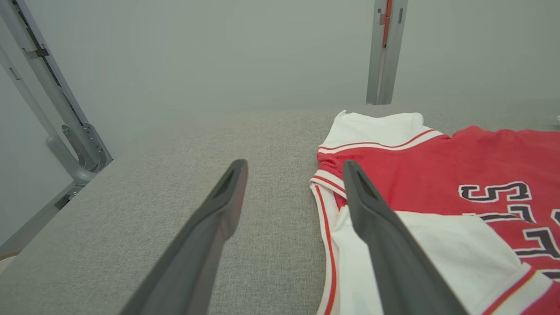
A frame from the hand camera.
- Is the camera more than 500 mm away from the point at (128, 138)? (Y/N)
= Y
- Tell me the distance from the camera to the point at (55, 39). Answer in millimetres. Roughly is fine. Leave out the unit.
= 701
- What is the direct line distance between the point at (307, 169) and the point at (531, 160)? Answer in millimetres. Roughly is fine. Leave out the unit.
= 246
- From the camera's point of view, which is nearer: the point at (531, 160) or the point at (503, 287)?
= point at (503, 287)
- The point at (387, 276) vs the point at (307, 169): is the first one farther from the camera? (Y/N)
= N
- Work out how far the point at (135, 268) is from the camera's viewpoint. Answer in millimetres. Roughly is fine. Leave out the unit.
= 211
- Could you tell me how far apart the point at (55, 39) and the point at (503, 287) really are? Answer in millimetres. Roughly is fine. Leave out the unit.
= 1092
